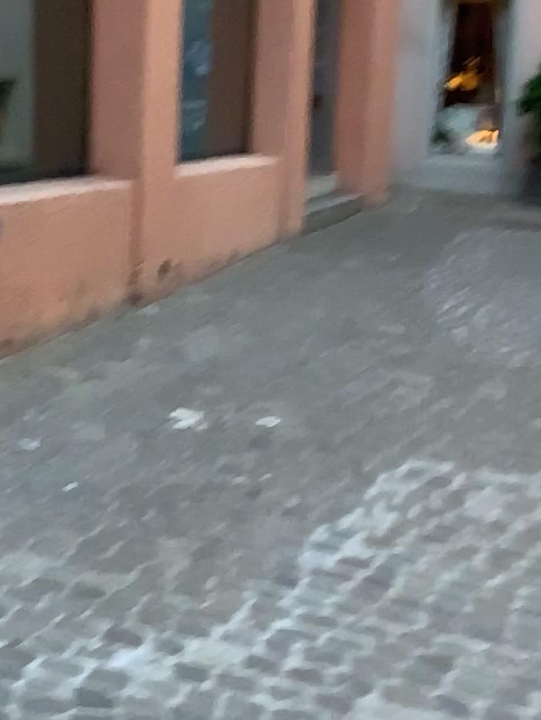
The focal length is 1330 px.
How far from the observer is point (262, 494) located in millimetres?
3946

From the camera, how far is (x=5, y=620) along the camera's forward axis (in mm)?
2925

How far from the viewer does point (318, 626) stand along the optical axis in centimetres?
314

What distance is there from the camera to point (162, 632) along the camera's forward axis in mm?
2984

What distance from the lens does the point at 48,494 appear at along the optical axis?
3.72 m
